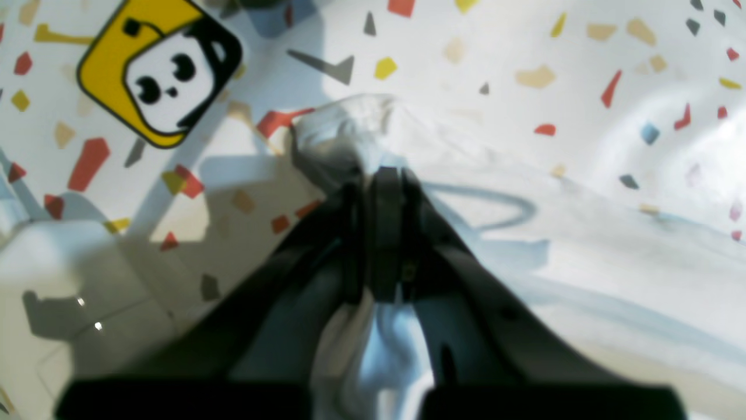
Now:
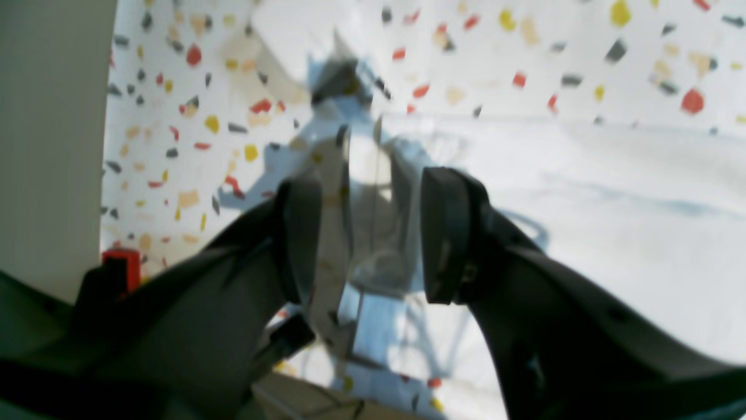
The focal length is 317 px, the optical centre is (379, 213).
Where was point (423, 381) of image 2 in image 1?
out of view
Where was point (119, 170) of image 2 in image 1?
out of view
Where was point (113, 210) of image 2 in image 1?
out of view
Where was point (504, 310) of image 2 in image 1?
on the gripper
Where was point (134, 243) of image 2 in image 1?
out of view
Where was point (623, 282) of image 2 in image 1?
out of view
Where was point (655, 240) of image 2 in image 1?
out of view
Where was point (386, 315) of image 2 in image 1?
out of view
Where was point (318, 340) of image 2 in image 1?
out of view
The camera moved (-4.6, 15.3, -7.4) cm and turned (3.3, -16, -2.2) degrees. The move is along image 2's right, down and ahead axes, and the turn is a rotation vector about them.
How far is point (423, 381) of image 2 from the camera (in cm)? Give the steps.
In image 1: out of view, so can't triangulate
Depth by eye ≈ 21.1 cm
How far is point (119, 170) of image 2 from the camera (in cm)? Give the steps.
In image 1: out of view, so can't triangulate
Depth by eye ≈ 25.0 cm
